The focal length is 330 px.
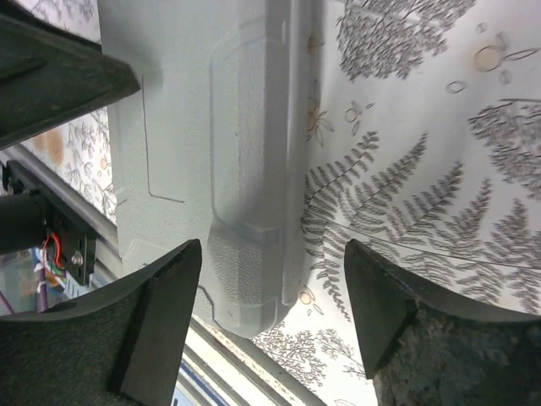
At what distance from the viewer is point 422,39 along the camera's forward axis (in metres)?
0.14

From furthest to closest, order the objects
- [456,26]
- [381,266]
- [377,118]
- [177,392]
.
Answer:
[177,392] > [377,118] > [456,26] > [381,266]

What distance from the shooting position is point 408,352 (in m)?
0.08

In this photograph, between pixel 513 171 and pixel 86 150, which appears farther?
pixel 86 150

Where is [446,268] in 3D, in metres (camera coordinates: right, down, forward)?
(0.077, 0.027, 0.145)

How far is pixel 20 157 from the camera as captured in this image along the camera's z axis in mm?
404

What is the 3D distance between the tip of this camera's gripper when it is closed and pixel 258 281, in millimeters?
17

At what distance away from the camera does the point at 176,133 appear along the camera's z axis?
159mm

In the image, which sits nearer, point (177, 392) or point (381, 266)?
point (381, 266)

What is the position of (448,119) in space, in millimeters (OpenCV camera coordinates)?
(72, -36, 135)

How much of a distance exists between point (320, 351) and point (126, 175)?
152 millimetres

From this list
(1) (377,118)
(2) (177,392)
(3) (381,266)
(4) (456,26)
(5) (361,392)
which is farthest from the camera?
(2) (177,392)

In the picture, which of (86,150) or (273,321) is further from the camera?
(86,150)

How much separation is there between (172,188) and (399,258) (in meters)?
0.12

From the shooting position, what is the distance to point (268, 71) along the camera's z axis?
0.430ft

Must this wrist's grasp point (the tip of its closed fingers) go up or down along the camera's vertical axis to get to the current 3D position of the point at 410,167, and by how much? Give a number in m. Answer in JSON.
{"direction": "up", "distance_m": 0.036}

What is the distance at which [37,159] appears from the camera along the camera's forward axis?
1.270ft

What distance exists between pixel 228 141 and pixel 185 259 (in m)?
0.05

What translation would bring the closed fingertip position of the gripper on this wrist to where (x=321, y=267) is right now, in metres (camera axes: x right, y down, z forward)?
(0.027, 0.015, 0.033)

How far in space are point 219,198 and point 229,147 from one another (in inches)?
0.94

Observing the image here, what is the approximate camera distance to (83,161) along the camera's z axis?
1.040 ft

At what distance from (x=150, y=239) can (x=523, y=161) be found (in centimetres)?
17.9

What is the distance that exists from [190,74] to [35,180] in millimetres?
333

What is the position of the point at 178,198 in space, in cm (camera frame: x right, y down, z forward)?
(-4.8, -0.4, 16.6)

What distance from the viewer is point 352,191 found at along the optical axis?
0.540ft

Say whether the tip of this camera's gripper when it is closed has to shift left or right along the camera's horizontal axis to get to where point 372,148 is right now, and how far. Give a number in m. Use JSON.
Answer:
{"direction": "right", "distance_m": 0.047}

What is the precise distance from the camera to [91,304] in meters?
0.08
